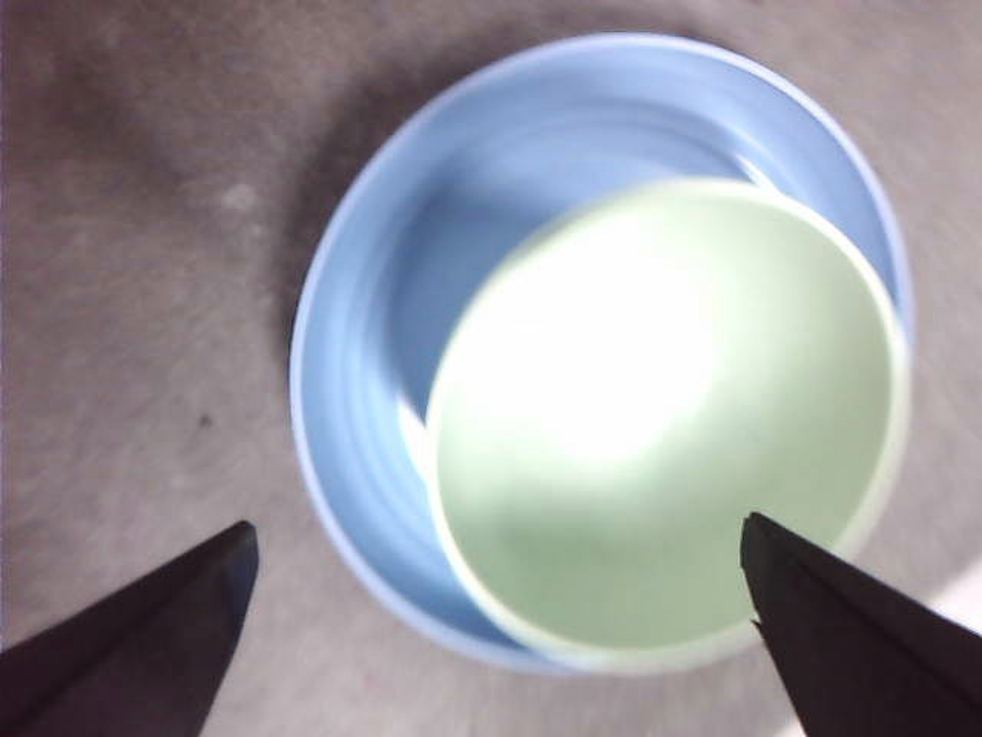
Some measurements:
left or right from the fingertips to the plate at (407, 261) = left
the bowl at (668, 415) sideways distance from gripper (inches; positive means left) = -2.2
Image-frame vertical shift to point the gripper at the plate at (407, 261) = up
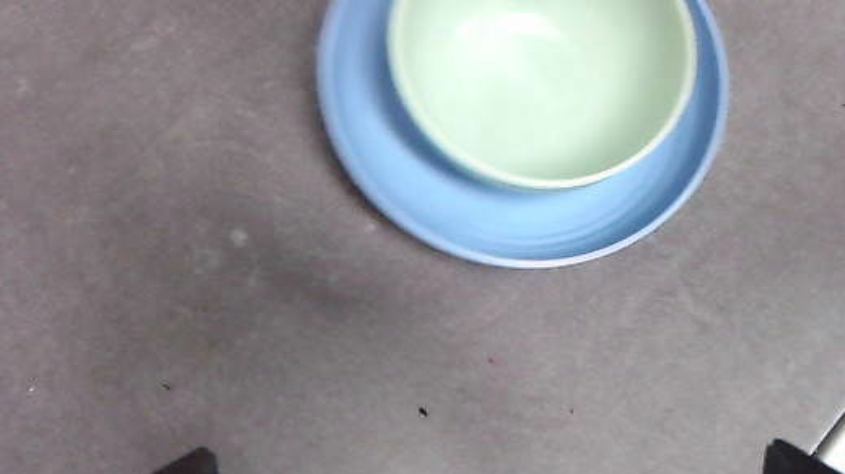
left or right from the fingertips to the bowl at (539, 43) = right
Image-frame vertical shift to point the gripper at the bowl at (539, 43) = up
